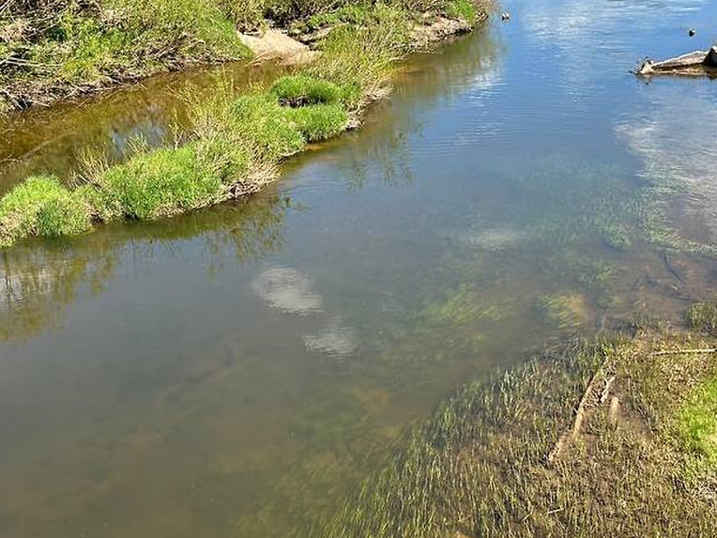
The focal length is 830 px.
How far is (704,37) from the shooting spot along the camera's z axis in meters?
38.2

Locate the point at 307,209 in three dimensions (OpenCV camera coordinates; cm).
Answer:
(-134, -155, 2160)

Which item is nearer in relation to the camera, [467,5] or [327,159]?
[327,159]

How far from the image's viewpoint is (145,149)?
24.5m

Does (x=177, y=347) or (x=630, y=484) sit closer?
(x=630, y=484)

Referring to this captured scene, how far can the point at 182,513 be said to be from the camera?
38.1 feet

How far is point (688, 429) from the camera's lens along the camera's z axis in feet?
40.3

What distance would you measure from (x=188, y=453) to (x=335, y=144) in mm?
15468

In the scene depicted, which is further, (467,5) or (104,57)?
(467,5)

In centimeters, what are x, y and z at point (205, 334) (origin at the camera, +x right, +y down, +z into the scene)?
(-294, 126, 1587)

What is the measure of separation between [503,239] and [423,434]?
24.8 ft

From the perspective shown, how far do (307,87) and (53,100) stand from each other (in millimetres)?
10551

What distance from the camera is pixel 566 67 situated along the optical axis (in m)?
34.2

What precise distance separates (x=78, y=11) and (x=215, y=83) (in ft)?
20.1

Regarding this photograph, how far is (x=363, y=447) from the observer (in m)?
12.8

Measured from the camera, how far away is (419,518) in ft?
36.8

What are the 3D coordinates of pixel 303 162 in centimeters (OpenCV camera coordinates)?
(-167, -321, 2494)

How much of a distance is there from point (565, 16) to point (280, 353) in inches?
1366

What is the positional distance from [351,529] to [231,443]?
270cm

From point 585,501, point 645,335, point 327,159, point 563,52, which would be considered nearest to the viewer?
point 585,501

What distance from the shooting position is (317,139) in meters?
26.6

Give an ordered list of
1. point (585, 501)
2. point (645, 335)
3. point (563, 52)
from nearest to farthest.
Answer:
1. point (585, 501)
2. point (645, 335)
3. point (563, 52)

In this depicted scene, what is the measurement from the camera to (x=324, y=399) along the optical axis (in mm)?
13890
